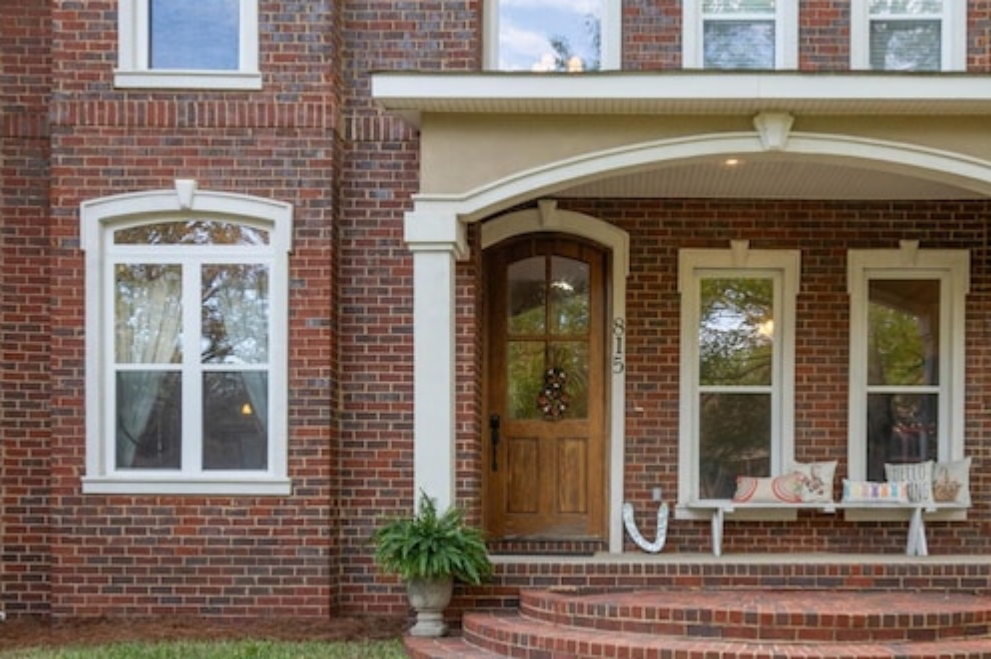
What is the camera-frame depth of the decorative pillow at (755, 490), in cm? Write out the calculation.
Edge pixels: (732, 497), (773, 497)
True span across the view ≈ 32.9 cm
Span in pixels = 773 − 732 = 41 px
Focal length ≈ 1090 px
Depth = focal length × true span ÷ span in pixels = 1090 × 32.9 ÷ 41 = 874.7 cm
